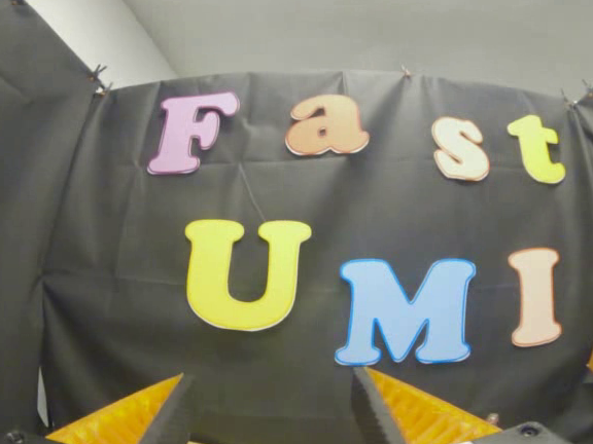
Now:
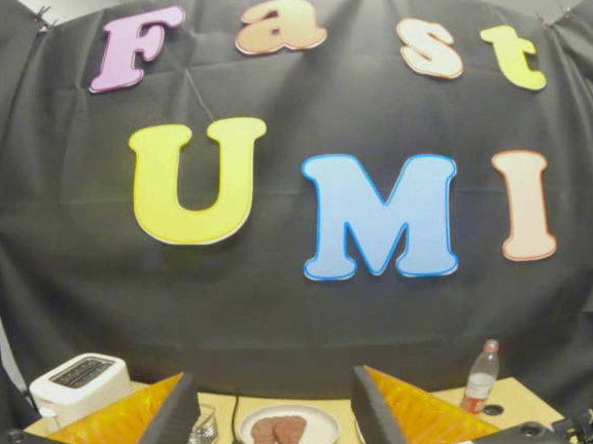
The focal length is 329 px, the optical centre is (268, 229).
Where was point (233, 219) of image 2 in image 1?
[277, 312]
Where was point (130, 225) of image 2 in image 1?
[182, 307]
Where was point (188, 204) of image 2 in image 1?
[238, 295]
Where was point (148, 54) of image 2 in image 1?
[204, 143]
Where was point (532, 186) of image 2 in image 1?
[543, 280]
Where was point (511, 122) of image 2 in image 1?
[529, 218]
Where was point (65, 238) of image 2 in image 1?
[117, 308]
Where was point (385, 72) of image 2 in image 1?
[419, 178]
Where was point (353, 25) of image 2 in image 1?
[393, 124]
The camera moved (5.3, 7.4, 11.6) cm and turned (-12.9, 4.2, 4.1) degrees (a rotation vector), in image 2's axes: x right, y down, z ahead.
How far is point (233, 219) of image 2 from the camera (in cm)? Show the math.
Match in image 1: (277, 312)
Lens distortion: too large to triangulate
Estimated depth ≈ 76.5 cm
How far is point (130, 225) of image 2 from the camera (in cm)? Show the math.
Match in image 1: (182, 307)
Lens distortion: too large to triangulate
Estimated depth ≈ 77.3 cm
